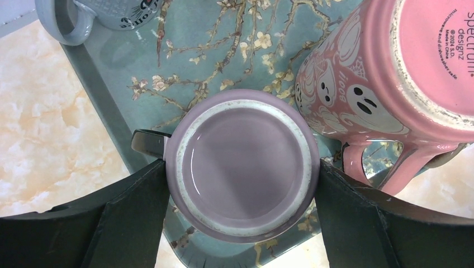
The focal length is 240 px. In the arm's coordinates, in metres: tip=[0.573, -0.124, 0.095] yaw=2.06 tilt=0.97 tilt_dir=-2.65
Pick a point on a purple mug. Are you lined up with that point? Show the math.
Purple mug: pixel (243, 162)
Where the gripper would land if lowered straight down: (240, 165)
Offset right in the image: about 0.001 m
Offset up in the image: about 0.003 m
Image right, in the arm's axes = (cos(yaw), sin(yaw)) = (cos(2.06), sin(2.06)) = (-0.470, 0.883)
Image up, in the arm's axes = (-sin(yaw), cos(yaw)) = (-0.883, -0.470)
Move = offset right * image right + offset up * image up = 0.001 * (-0.470, 0.883) + 0.003 * (-0.883, -0.470) = (-0.003, -0.001) m
Goal = tip + move = (0.573, -0.124) + (-0.003, -0.001) = (0.570, -0.125) m
Distance to move = sqrt((-0.003)^2 + (-0.001)^2) = 0.003 m
Lined up (within 0.02 m)? 0.003 < 0.02, so yes
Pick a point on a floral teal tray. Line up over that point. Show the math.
Floral teal tray: pixel (185, 62)
Where the gripper would land if lowered straight down: (240, 165)
Offset right in the image: about -0.049 m
Offset up in the image: about 0.088 m
Image right, in the arm's axes = (cos(yaw), sin(yaw)) = (cos(2.06), sin(2.06)) = (-0.470, 0.883)
Image up, in the arm's axes = (-sin(yaw), cos(yaw)) = (-0.883, -0.470)
Move = offset right * image right + offset up * image up = -0.049 * (-0.470, 0.883) + 0.088 * (-0.883, -0.470) = (-0.055, -0.085) m
Goal = tip + move = (0.573, -0.124) + (-0.055, -0.085) = (0.518, -0.209) m
Distance to move = sqrt((-0.055)^2 + (-0.085)^2) = 0.101 m
Lined up already (within 0.02 m)? 0.101 >= 0.02, so no
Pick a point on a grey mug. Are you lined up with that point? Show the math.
Grey mug: pixel (112, 13)
Where the gripper would land if lowered straight down: (240, 165)
Offset right in the image: about -0.104 m
Offset up in the image: about 0.119 m
Image right, in the arm's axes = (cos(yaw), sin(yaw)) = (cos(2.06), sin(2.06)) = (-0.470, 0.883)
Image up, in the arm's axes = (-sin(yaw), cos(yaw)) = (-0.883, -0.470)
Move = offset right * image right + offset up * image up = -0.104 * (-0.470, 0.883) + 0.119 * (-0.883, -0.470) = (-0.056, -0.148) m
Goal = tip + move = (0.573, -0.124) + (-0.056, -0.148) = (0.517, -0.272) m
Distance to move = sqrt((-0.056)^2 + (-0.148)^2) = 0.158 m
Lined up (within 0.02 m)? 0.158 >= 0.02, so no
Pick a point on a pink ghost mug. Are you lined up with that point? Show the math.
Pink ghost mug: pixel (391, 73)
Where the gripper would land if lowered straight down: (240, 165)
Offset right in the image: about 0.060 m
Offset up in the image: about 0.039 m
Image right, in the arm's axes = (cos(yaw), sin(yaw)) = (cos(2.06), sin(2.06)) = (-0.470, 0.883)
Image up, in the arm's axes = (-sin(yaw), cos(yaw)) = (-0.883, -0.470)
Move = offset right * image right + offset up * image up = 0.060 * (-0.470, 0.883) + 0.039 * (-0.883, -0.470) = (-0.063, 0.035) m
Goal = tip + move = (0.573, -0.124) + (-0.063, 0.035) = (0.510, -0.089) m
Distance to move = sqrt((-0.063)^2 + 0.035^2) = 0.072 m
Lined up (within 0.02 m)? 0.072 >= 0.02, so no
